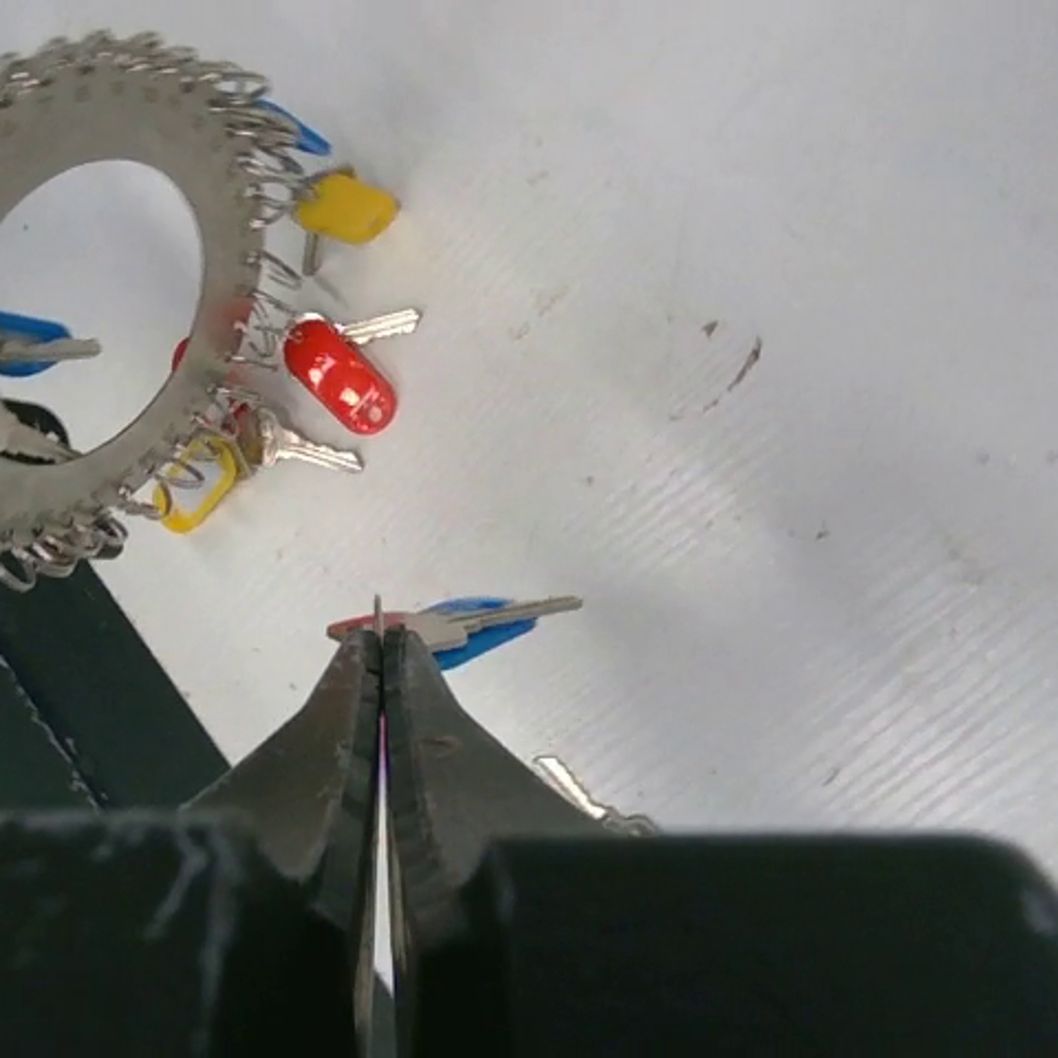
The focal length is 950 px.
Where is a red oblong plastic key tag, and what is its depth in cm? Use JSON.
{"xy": [329, 364], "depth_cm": 33.5}
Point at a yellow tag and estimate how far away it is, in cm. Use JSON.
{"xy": [347, 210], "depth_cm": 33.1}
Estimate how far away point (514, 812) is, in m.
0.079
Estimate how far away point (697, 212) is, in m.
0.300
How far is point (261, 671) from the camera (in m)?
0.361
